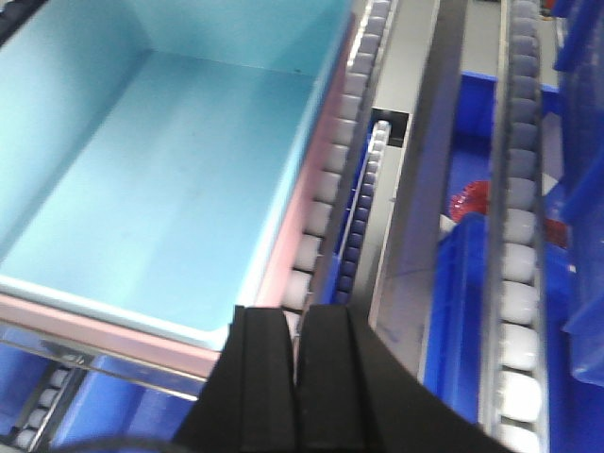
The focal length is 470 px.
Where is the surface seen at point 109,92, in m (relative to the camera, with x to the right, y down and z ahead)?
(-0.177, -0.112, 0.440)

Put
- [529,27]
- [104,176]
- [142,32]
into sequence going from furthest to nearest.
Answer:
[529,27]
[142,32]
[104,176]

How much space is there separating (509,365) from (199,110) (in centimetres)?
33.1

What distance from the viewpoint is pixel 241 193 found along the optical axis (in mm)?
379

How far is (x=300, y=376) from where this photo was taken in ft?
0.307

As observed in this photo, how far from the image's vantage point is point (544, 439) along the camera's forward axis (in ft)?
1.016

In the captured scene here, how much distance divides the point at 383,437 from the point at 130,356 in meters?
0.239

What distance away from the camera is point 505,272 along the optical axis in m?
0.372

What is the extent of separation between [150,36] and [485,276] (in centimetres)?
38.5

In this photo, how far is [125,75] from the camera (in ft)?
1.494

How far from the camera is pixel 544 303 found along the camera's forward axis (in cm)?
35.9

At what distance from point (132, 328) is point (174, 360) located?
0.030 meters

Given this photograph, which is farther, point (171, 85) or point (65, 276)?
point (171, 85)

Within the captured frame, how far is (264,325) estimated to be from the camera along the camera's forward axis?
108 millimetres

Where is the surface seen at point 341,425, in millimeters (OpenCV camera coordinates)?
(7, 37, 80)

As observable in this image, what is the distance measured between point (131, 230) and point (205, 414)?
1.027 ft

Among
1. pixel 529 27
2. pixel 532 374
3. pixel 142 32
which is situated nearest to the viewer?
pixel 532 374

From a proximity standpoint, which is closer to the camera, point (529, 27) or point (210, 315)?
point (210, 315)

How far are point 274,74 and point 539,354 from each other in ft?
1.072

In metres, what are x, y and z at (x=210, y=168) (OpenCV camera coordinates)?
(-0.075, -0.037, 0.396)

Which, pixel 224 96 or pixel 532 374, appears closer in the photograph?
pixel 532 374

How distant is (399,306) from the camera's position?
35.1 cm

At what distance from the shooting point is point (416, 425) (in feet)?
0.233
